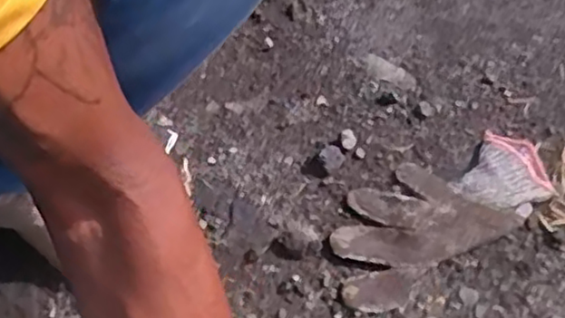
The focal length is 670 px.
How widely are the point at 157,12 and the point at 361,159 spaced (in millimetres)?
373

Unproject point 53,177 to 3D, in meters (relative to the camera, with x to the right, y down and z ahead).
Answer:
(-0.107, 0.008, 0.311)

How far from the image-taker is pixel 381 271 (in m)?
0.600

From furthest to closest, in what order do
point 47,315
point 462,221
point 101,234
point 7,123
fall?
point 462,221 > point 47,315 > point 101,234 > point 7,123

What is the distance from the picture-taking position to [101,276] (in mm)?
345

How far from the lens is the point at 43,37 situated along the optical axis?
27.5 cm

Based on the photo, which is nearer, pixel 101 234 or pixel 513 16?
pixel 101 234

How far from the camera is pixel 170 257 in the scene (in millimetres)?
343

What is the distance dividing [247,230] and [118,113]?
32.4 centimetres

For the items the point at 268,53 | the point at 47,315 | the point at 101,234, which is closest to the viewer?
the point at 101,234

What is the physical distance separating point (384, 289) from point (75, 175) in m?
0.351

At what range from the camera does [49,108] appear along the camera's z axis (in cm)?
28.7

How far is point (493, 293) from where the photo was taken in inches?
23.65

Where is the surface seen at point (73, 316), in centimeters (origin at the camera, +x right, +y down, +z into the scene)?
(-18.0, 13.5, 57.5)

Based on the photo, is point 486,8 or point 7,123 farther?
point 486,8

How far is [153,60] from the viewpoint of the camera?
383 mm

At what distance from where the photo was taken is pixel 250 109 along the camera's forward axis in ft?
2.358

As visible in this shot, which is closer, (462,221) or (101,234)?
(101,234)

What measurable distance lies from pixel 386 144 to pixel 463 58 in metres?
0.159

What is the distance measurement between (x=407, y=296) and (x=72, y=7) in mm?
409

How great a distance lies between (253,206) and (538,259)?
266mm

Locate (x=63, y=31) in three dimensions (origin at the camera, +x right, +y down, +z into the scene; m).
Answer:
(-0.093, -0.054, 0.282)

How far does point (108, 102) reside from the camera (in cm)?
31.1
